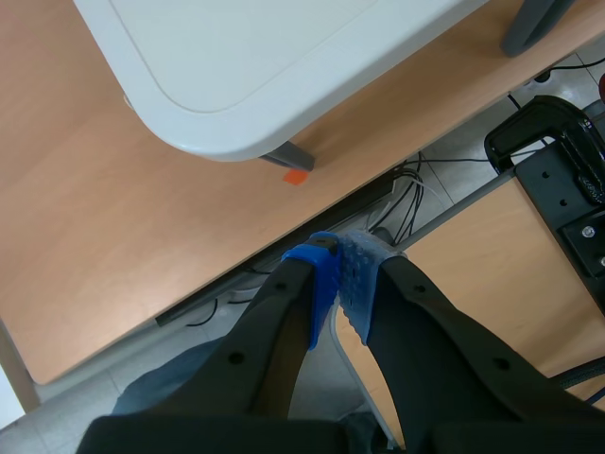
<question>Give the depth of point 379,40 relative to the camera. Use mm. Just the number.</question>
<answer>176</answer>
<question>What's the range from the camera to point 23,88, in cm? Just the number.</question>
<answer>50.5</answer>
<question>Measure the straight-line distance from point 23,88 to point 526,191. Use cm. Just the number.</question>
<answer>63.8</answer>
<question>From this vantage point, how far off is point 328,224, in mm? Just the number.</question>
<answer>581</answer>
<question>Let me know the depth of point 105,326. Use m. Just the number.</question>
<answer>0.495</answer>
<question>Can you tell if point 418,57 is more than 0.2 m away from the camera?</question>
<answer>yes</answer>
